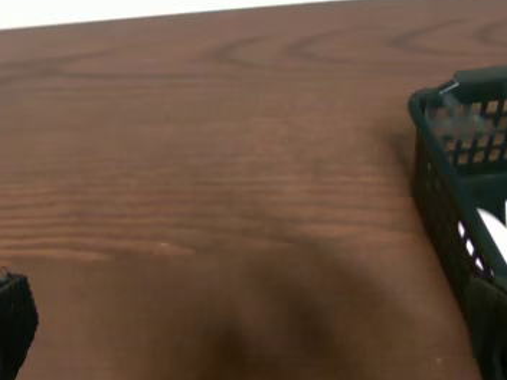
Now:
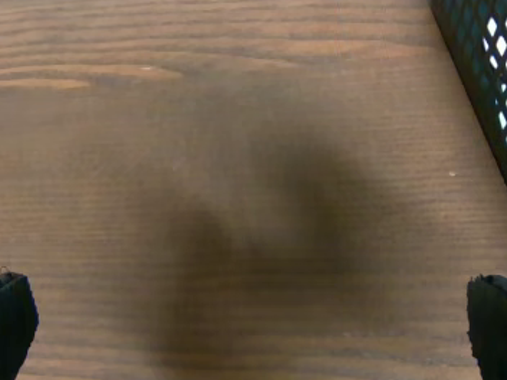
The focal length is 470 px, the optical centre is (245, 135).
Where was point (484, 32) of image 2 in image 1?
[456, 233]
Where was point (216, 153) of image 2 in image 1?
[224, 331]
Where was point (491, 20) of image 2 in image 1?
[460, 225]
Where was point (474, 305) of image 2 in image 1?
on the gripper
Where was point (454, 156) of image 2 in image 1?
[440, 341]
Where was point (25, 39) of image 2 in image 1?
[56, 211]
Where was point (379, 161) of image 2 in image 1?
[372, 345]
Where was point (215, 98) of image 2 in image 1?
[224, 276]
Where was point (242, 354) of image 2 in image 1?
out of view
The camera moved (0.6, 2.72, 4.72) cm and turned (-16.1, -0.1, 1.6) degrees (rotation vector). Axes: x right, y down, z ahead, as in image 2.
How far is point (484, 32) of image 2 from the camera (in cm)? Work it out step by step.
Same point in image 1: (456, 233)
Lens distortion: small
Without the rotation = (456, 233) rotated by (16.1, 0.1, -1.6) degrees = (454, 94)
Parallax in y = 94 − 32 = 62 px
Pixels from centre = 94 − 135 = -41 px
Depth = (focal length × move down − pixels from centre × move ahead) / parallax = (470 × 2.72 − (-41) × 4.72) / 62 = (1278.4 − (-193.52)) / 62 = 1471.92 / 62 = 23.7 cm
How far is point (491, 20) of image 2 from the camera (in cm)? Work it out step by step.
Same point in image 1: (460, 225)
Lens distortion: small
Without the rotation = (460, 225) rotated by (16.1, 0.1, -1.6) degrees = (459, 86)
Parallax in y = 86 − 20 = 66 px
Pixels from centre = 86 − 135 = -49 px
Depth = (focal length × move down − pixels from centre × move ahead) / parallax = (470 × 2.72 − (-49) × 4.72) / 66 = (1278.4 − (-231.28)) / 66 = 1509.68 / 66 = 22.9 cm
